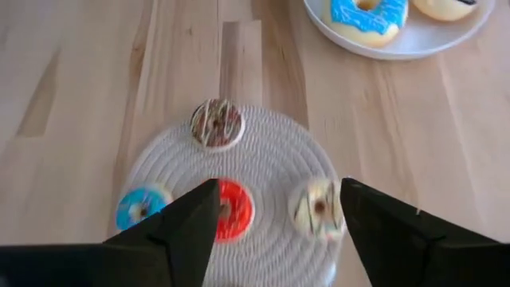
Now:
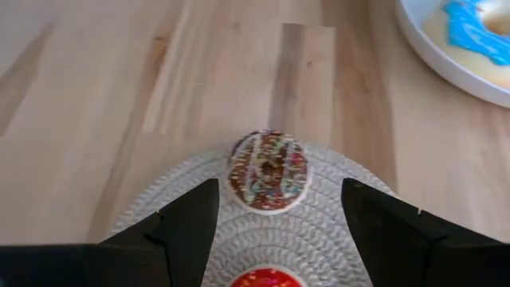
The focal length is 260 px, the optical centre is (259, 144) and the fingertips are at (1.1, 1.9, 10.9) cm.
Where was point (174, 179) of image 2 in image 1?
[160, 143]
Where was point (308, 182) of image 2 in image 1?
[243, 128]
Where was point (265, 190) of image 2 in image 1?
[215, 135]
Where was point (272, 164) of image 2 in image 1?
[218, 120]
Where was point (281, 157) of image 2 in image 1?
[223, 115]
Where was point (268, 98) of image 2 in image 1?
[217, 78]
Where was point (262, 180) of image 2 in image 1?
[213, 131]
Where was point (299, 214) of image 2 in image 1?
[241, 150]
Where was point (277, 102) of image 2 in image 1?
[224, 80]
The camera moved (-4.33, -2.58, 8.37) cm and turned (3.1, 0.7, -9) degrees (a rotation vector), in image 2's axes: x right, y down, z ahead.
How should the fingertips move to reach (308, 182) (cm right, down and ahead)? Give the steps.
Same point in image 1: (243, 128)
Lens distortion: small
Without the rotation = (243, 128) rotated by (-3.1, -0.7, 9) degrees = (241, 139)
Disparity in x = 241 - 308 = -67 px
Pixels from centre = 241 - 259 = -18 px
Depth = (focal length * move right - pixels from centre * move ahead) / disparity = (260 * (-4.33) - (-18) * 8.37) / (-67) = (-1125.8 - (-150.66)) / (-67) = -975.14 / (-67) = 14.6 cm
Right of the camera = (x - centre x) * depth / focal length = (308 - 259) * 14.6 / 260 = 2.8 cm
Down from the camera = (y - centre y) * depth / focal length = (182 - 144) * 14.6 / 260 = 2.1 cm
From the fingertips = (right, down, depth) - fingertips = (2.8, 2.1, 14.6) - (1.1, 1.9, 10.9) = (1.7, 0.2, 3.7) cm
Is that point where the fingertips would close? no
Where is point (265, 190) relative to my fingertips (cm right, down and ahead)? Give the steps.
Same point in image 1: (215, 135)
Lens distortion: small
Without the rotation = (215, 135) rotated by (-3.1, -0.7, 9) degrees = (213, 142)
Disparity in x = 213 - 265 = -52 px
Pixels from centre = 213 - 259 = -46 px
Depth = (focal length * move right - pixels from centre * move ahead) / disparity = (260 * (-4.33) - (-46) * 8.37) / (-52) = (-1125.8 - (-385.02)) / (-52) = -740.78 / (-52) = 14.2 cm
Right of the camera = (x - centre x) * depth / focal length = (265 - 259) * 14.2 / 260 = 0.3 cm
Down from the camera = (y - centre y) * depth / focal length = (190 - 144) * 14.2 / 260 = 2.5 cm
From the fingertips = (right, down, depth) - fingertips = (0.3, 2.5, 14.2) - (1.1, 1.9, 10.9) = (-0.8, 0.6, 3.3) cm
Is that point where the fingertips would close? no
